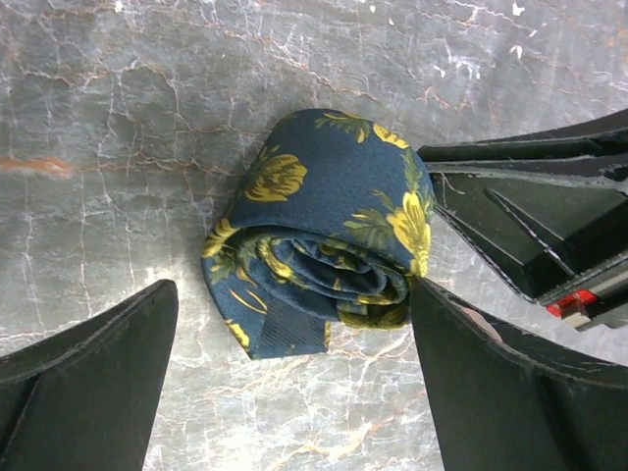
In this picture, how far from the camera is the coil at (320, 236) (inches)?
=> 5.7
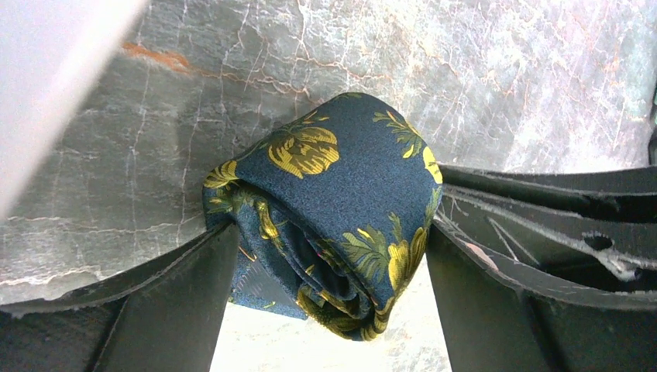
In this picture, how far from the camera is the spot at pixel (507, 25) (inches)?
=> 8.7
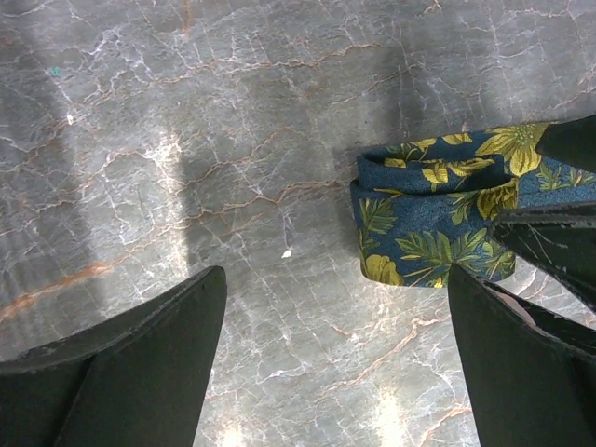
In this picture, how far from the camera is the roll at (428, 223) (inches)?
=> 6.1
